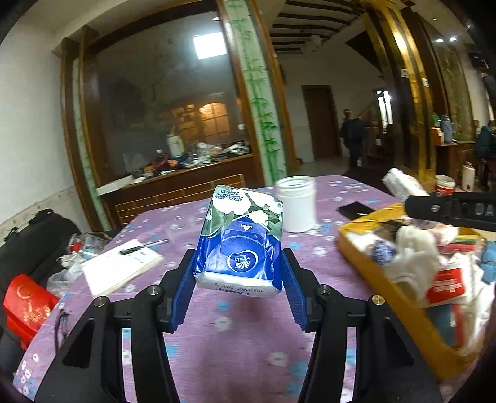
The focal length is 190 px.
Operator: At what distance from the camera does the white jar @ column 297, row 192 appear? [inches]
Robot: 14.3
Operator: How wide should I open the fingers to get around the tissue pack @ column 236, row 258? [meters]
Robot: 0.050
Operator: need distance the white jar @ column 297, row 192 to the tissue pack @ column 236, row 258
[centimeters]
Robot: 28.7
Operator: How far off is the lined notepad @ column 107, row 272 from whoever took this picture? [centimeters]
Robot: 34.8
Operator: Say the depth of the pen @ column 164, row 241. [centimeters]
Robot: 47.3
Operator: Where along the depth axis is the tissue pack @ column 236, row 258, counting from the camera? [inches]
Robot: 4.2
